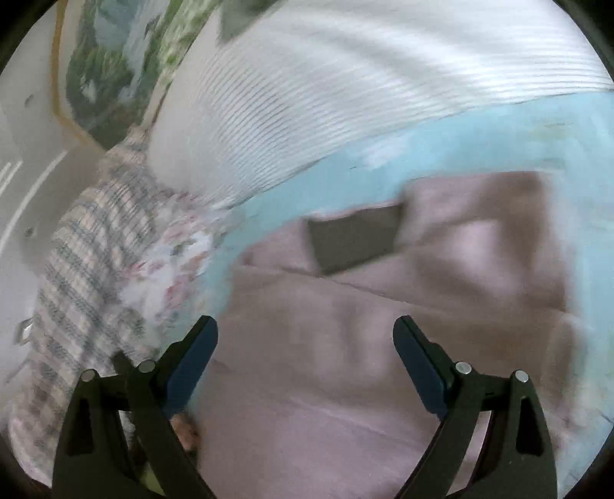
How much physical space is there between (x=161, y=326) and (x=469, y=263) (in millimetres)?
652

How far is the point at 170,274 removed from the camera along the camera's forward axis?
0.534 metres

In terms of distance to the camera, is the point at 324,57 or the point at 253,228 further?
the point at 253,228

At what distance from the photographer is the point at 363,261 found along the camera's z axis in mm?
234

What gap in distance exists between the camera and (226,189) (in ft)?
1.741

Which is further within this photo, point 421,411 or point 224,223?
point 224,223

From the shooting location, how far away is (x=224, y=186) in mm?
527

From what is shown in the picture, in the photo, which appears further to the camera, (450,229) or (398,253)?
(398,253)

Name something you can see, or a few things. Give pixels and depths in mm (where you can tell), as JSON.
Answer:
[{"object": "pale pink garment", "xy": [345, 346], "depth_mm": 199}, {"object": "plaid blanket", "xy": [88, 268]}, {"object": "wall", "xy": [23, 114]}, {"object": "white striped pillow", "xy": [345, 95], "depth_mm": 270}]

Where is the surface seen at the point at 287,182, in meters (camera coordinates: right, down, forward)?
(-0.031, -0.126, 0.410)

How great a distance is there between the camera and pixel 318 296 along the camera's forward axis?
0.818 feet

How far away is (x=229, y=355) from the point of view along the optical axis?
0.883 feet

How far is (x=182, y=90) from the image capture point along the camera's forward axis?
12.78 inches

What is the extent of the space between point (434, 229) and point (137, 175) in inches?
30.98

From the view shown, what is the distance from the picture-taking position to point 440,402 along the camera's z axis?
0.198 feet

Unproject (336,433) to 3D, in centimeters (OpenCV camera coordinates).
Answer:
(2.6, 14.9, 15.1)

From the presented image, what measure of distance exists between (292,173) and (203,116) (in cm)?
21.1

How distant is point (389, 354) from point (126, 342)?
653 mm
